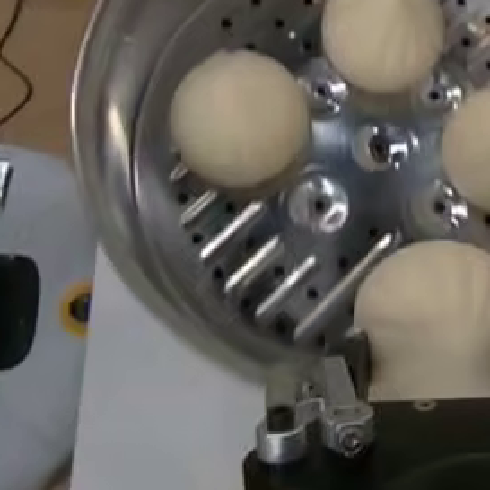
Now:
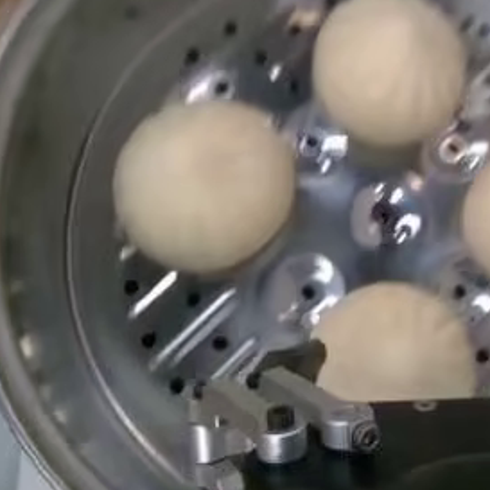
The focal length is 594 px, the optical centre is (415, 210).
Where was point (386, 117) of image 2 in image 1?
[379, 67]
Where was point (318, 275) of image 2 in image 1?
[327, 192]
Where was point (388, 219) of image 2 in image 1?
[382, 151]
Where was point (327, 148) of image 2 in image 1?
[334, 93]
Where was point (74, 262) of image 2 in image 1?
[140, 179]
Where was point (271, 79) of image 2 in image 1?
[289, 40]
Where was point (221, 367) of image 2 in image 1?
[251, 259]
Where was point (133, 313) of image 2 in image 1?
[184, 218]
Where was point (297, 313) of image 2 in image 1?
[310, 220]
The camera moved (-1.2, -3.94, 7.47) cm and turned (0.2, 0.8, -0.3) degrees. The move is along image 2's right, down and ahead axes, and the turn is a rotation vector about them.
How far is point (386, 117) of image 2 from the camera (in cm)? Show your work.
Same point in image 1: (379, 67)
Lens distortion: small
Without the rotation = (379, 67) rotated by (-0.2, -0.8, 0.3) degrees = (371, 69)
Parallax in y = 69 - 117 = -48 px
Pixels from centre = 69 - 210 = -141 px
Depth = (focal length * move down - pixels from centre * move ahead) / parallax = (594 * (-3.94) - (-141) * 7.47) / (-48) = (-2340.36 - (-1053.27)) / (-48) = -1287.09 / (-48) = 26.8 cm
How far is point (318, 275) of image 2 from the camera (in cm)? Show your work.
Same point in image 1: (327, 192)
Lens distortion: small
Without the rotation = (327, 192) rotated by (-0.2, -0.8, 0.3) degrees = (319, 194)
Parallax in y = 194 - 275 = -81 px
Pixels from centre = 194 - 210 = -16 px
Depth = (focal length * move down - pixels from centre * move ahead) / parallax = (594 * (-3.94) - (-16) * 7.47) / (-81) = (-2340.36 - (-119.52)) / (-81) = -2220.84 / (-81) = 27.4 cm
